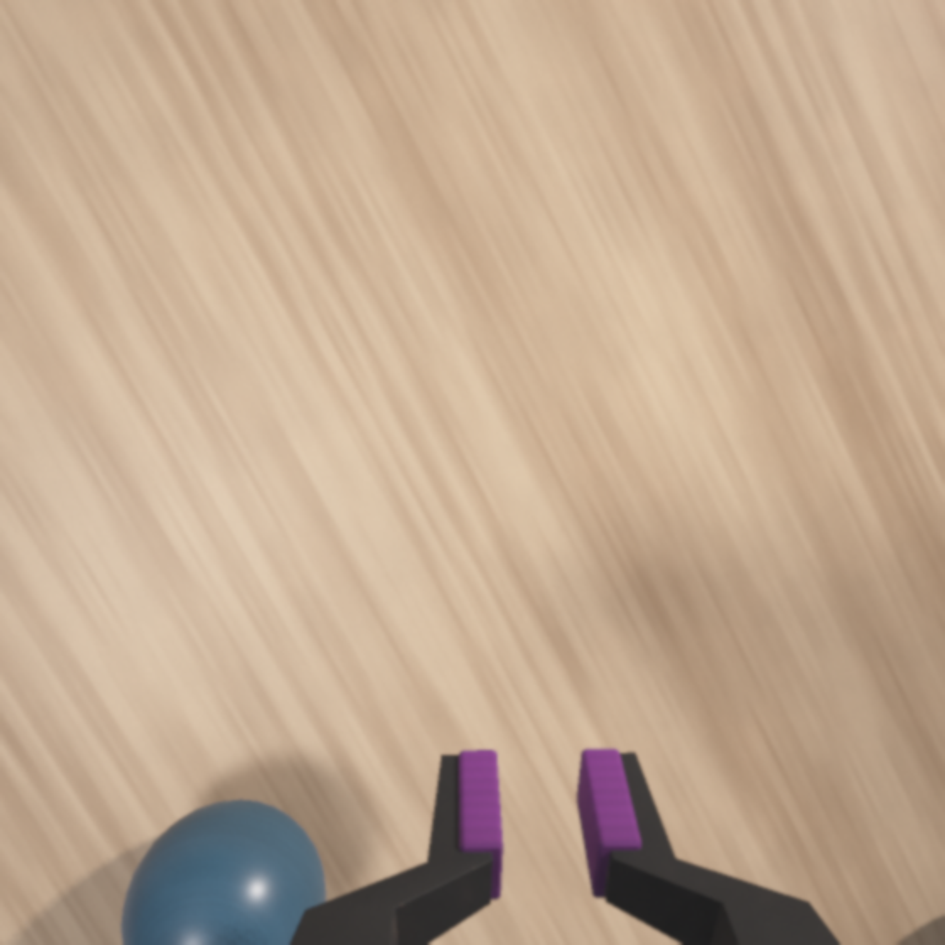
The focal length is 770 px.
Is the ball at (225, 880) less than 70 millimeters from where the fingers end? no
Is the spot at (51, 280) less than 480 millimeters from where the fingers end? yes
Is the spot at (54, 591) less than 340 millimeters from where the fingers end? yes
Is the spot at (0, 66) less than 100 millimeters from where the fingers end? no
